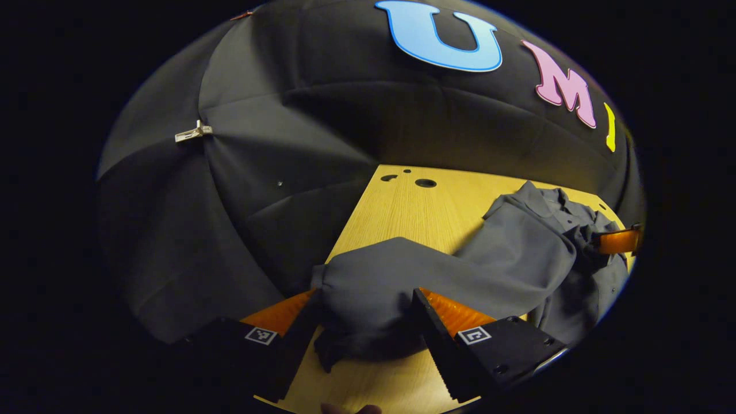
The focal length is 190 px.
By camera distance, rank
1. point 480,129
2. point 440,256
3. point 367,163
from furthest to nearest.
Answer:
point 367,163
point 480,129
point 440,256

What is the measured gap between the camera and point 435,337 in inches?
2.99

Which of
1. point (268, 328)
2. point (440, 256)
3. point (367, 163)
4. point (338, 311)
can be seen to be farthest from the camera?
point (367, 163)

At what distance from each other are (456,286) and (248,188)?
1.614 feet

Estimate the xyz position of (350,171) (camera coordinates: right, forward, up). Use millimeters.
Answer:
(-50, 525, 132)

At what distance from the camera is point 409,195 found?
0.38 metres

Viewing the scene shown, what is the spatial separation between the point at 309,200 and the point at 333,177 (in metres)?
0.10

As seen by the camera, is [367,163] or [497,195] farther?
[367,163]

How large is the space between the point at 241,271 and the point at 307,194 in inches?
12.07

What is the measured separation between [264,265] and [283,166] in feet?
1.07

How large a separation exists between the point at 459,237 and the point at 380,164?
37.1 cm

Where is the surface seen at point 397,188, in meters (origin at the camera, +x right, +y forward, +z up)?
(0.067, 0.410, 0.060)

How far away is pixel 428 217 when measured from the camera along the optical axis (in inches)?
11.92

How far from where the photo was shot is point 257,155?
389 millimetres

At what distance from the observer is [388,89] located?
347mm

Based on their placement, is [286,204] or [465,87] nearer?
[465,87]

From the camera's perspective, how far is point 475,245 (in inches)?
8.05

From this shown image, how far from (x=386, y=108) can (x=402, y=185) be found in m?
0.23

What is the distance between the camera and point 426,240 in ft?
0.83

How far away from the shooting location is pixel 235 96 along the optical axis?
11.19 inches

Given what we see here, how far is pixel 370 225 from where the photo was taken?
29.0 centimetres

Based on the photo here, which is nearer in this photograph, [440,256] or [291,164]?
[440,256]

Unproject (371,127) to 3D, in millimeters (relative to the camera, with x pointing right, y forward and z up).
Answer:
(10, 442, 253)
